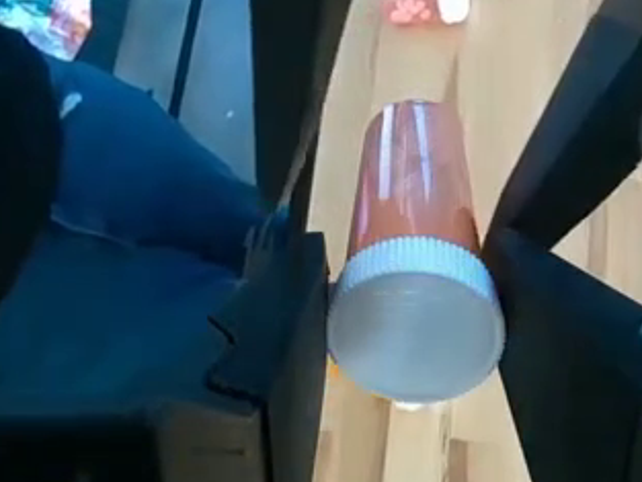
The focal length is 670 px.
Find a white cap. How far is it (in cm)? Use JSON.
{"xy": [417, 329], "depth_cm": 9.3}
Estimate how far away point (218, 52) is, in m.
2.066
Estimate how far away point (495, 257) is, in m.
0.098
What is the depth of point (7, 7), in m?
2.029
